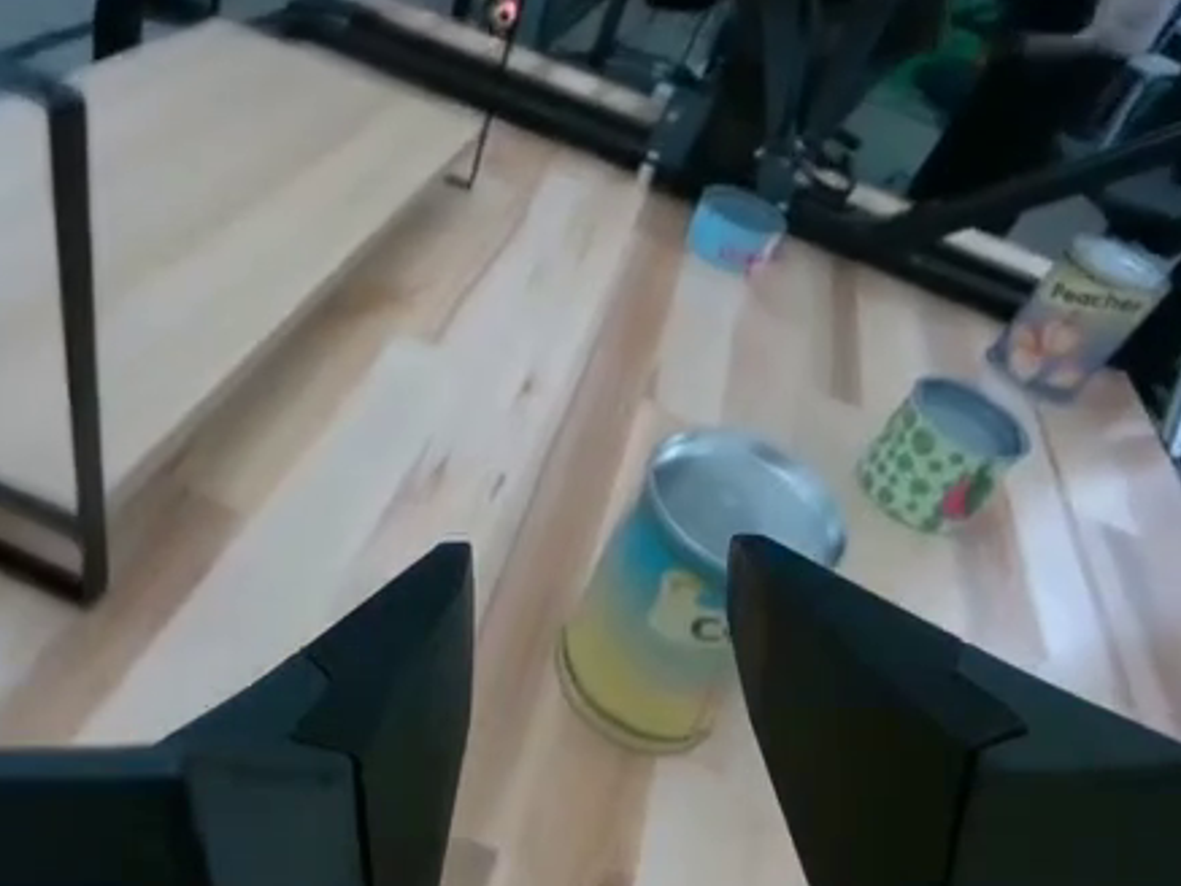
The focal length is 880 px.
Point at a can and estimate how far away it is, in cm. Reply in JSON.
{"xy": [701, 592], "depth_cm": 26.2}
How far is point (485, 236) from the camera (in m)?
0.567
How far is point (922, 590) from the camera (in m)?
0.428
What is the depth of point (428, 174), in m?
0.508
